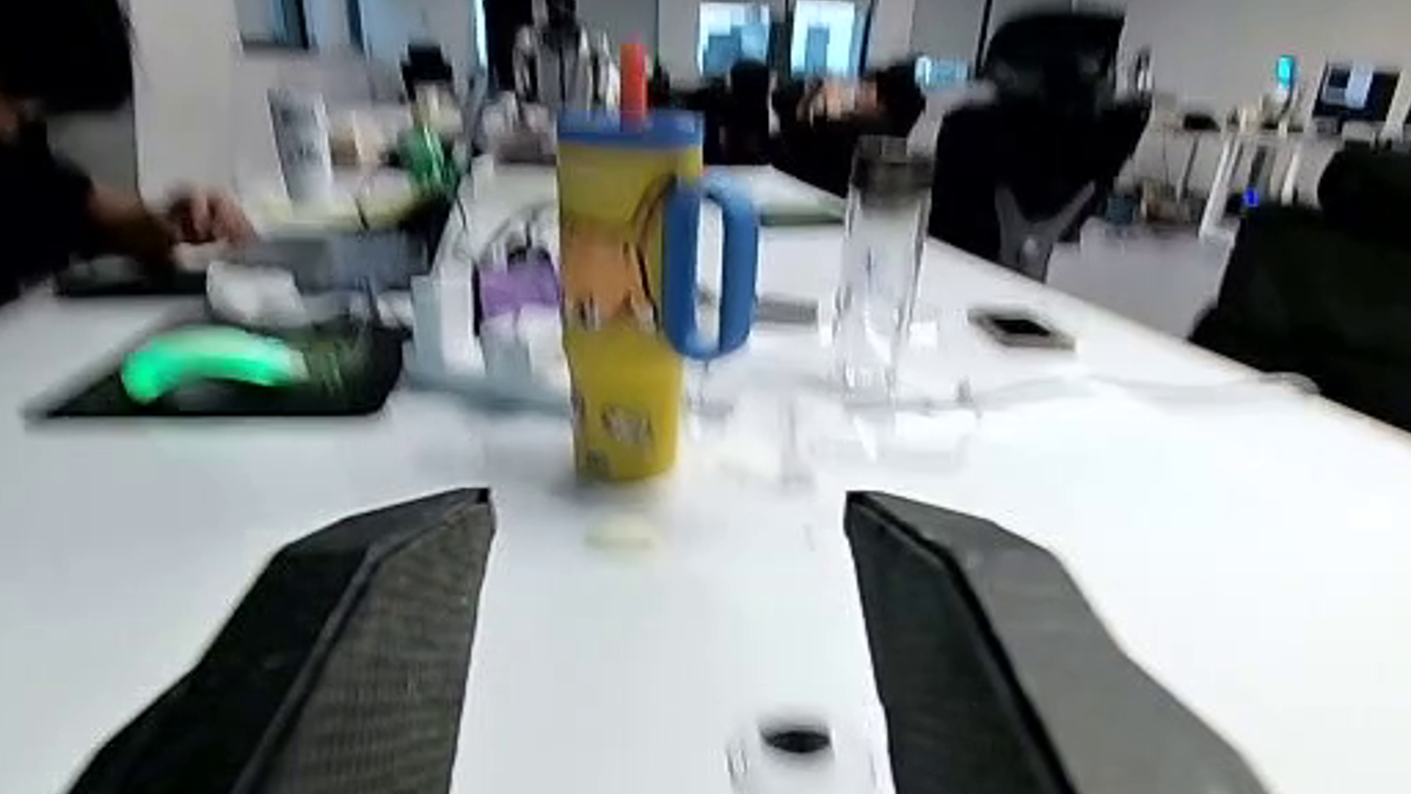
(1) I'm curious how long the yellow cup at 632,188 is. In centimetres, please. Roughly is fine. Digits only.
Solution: 21
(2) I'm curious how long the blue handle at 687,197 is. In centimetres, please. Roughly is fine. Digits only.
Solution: 10
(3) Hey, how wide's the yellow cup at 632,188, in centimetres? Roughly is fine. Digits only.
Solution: 11
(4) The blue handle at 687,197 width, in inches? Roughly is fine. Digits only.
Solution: 2
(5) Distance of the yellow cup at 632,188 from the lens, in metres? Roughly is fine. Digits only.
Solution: 0.44
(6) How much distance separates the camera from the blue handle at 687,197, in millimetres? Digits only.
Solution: 440
